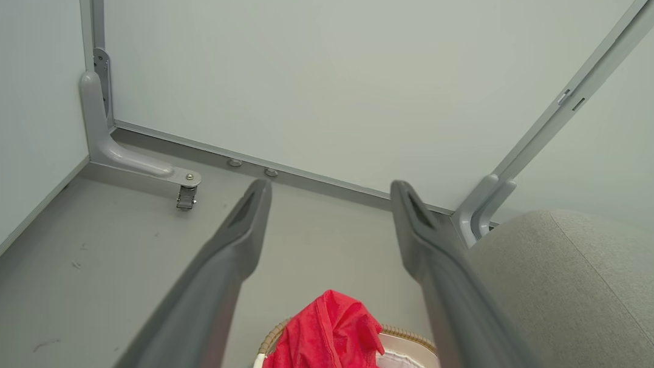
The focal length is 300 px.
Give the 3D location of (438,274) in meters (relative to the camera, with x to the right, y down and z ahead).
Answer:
(0.028, 0.023, 0.072)

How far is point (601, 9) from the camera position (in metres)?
0.584

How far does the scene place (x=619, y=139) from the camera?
0.776 metres

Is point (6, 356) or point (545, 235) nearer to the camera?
point (6, 356)

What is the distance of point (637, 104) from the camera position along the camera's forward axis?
2.335 feet

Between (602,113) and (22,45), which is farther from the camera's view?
(602,113)

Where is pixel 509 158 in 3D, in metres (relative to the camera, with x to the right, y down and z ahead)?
(0.510, -0.071, 0.814)

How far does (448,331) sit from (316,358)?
388 millimetres

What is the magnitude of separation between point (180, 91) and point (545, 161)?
0.980 meters

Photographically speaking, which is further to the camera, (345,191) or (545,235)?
(345,191)

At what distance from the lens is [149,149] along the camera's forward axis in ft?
2.619

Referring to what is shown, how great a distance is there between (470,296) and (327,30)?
25.16 inches

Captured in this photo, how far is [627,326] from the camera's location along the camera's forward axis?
0.381 metres

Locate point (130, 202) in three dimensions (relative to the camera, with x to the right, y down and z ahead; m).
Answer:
(-0.450, 0.042, 0.655)

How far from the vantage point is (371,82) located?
0.675 meters

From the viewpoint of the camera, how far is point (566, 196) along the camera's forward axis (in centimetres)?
90.2

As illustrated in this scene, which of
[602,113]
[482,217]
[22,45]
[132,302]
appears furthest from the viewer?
[482,217]

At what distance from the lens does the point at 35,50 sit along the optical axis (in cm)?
38.7

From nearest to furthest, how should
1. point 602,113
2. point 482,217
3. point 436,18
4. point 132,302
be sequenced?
point 132,302, point 436,18, point 602,113, point 482,217

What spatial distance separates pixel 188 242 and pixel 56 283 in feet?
0.763

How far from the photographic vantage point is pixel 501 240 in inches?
23.64

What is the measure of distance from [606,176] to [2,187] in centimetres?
138.7

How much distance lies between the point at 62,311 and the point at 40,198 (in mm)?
196
